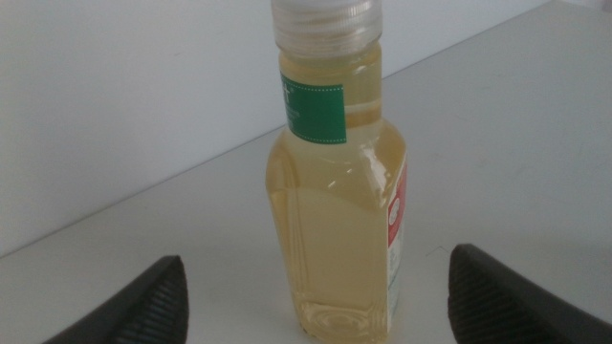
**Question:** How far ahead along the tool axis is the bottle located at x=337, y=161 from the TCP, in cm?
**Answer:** ~6.6 cm

